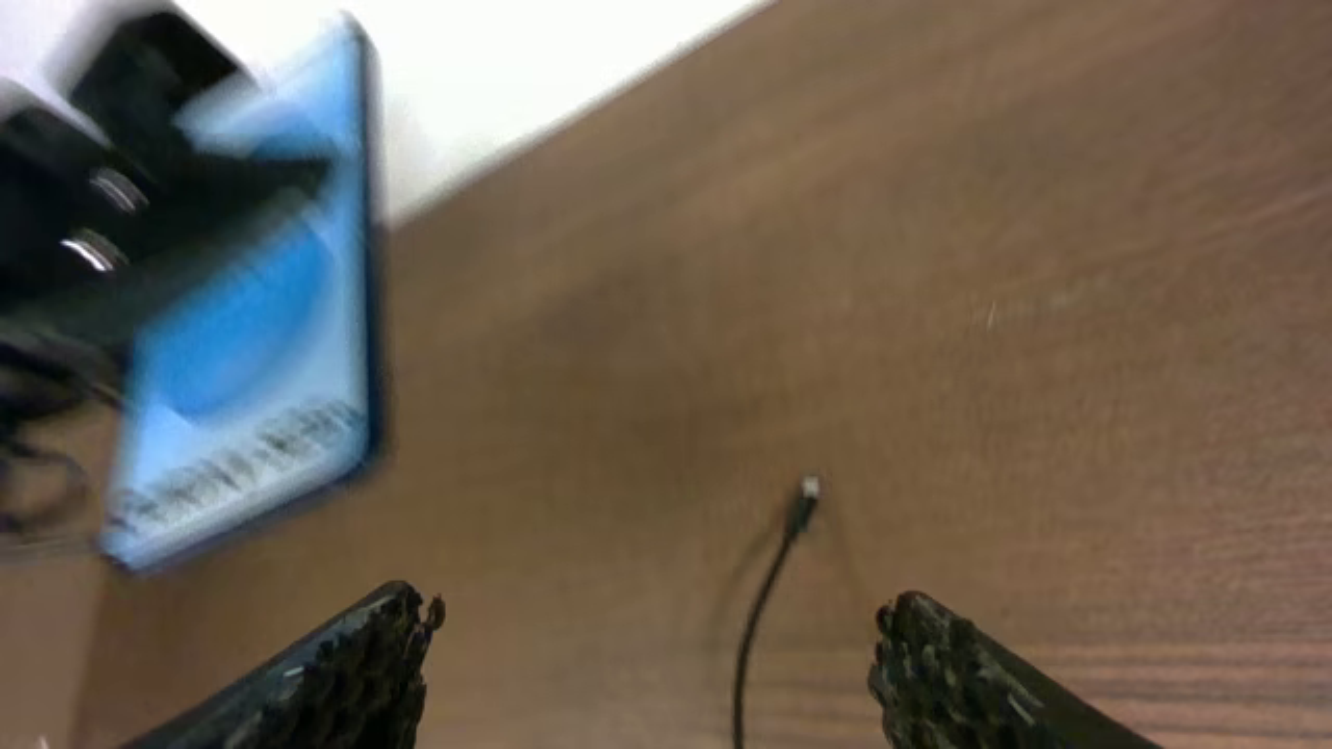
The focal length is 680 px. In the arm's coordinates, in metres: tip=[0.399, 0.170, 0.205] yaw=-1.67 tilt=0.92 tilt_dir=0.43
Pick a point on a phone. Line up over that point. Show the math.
Phone: pixel (252, 425)
Spot straight below the gripper: (965, 609)
Gap right in the image ≈ -0.094 m
Gap up in the image ≈ 0.038 m
Image right, in the arm's axes = (cos(yaw), sin(yaw)) = (cos(-1.67), sin(-1.67)) = (-0.099, -0.995)
Image up, in the arm's axes = (-sin(yaw), cos(yaw)) = (0.995, -0.099)
Move = gap right * image right + gap up * image up = -0.094 * (-0.099, -0.995) + 0.038 * (0.995, -0.099) = (0.047, 0.090) m
Goal = tip + move = (0.399, 0.170) + (0.047, 0.090) = (0.446, 0.260) m
Length of the move = sqrt(0.047^2 + 0.090^2) = 0.102 m
Lined up before the move (within 0.02 m)? 0.102 >= 0.02, so no
